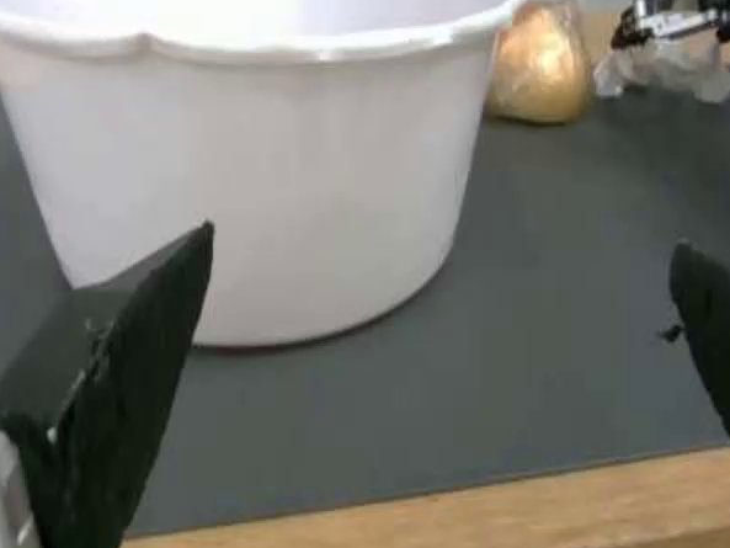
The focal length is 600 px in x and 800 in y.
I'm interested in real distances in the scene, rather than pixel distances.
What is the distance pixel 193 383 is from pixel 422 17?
0.612 ft

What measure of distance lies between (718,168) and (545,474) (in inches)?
10.72

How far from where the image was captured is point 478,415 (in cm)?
20.6

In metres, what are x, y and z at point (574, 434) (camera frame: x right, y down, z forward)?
(0.072, 0.041, 0.200)

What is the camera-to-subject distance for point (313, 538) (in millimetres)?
171

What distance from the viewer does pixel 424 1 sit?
1.030 ft

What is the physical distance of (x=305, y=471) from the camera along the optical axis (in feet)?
0.617

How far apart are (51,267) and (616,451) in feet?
0.789

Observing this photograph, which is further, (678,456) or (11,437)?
(678,456)

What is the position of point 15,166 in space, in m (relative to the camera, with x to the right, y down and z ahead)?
(-0.201, -0.047, 0.351)

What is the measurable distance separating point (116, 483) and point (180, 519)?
0.088 meters

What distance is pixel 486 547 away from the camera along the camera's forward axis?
16.8 centimetres

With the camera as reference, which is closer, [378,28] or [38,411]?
[38,411]

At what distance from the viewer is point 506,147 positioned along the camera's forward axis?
39.3 centimetres

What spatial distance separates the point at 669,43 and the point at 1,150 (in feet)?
1.614

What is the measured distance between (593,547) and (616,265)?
140 mm

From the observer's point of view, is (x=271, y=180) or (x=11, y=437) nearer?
(x=11, y=437)

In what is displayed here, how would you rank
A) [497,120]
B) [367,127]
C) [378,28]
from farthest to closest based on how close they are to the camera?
1. [497,120]
2. [378,28]
3. [367,127]

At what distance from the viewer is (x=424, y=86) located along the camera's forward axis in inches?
7.75

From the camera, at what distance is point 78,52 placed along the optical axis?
0.560 feet

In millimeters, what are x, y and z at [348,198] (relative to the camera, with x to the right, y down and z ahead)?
(-5, -19, 205)

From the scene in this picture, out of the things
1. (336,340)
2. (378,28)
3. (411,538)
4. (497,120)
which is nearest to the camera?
(411,538)

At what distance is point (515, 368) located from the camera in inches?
8.86
